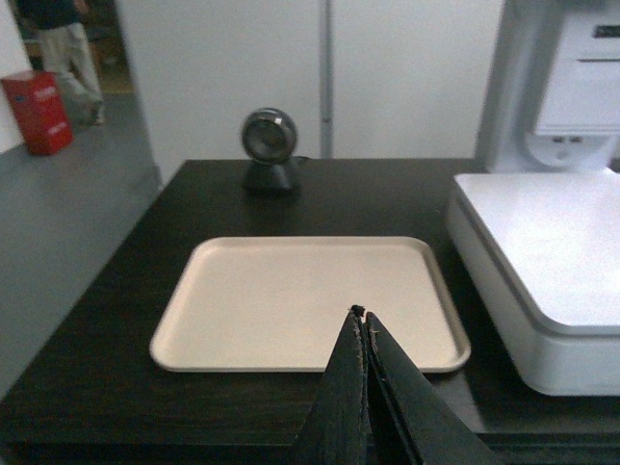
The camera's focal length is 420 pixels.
For this image, determine the depth of the surface at (404, 244). (Unit: meters) Reply in plain English.
The surface at (404, 244) sits about 0.551 m away.

Work out how far the beige tray at (291, 292) is from the surface at (49, 394). (Unit: meters) Reply in plain English.
About 0.249 m, straight-line.

Could you figure out which of the surface at (134, 244) and the surface at (204, 286) is farther away? Reply in plain English.
Looks like the surface at (134, 244).

Which is closest to the camera between the surface at (49, 394) and the surface at (583, 39)? Reply in plain English.
The surface at (49, 394).

Is the camera more than 0.6 m away from the surface at (414, 296)?
No.

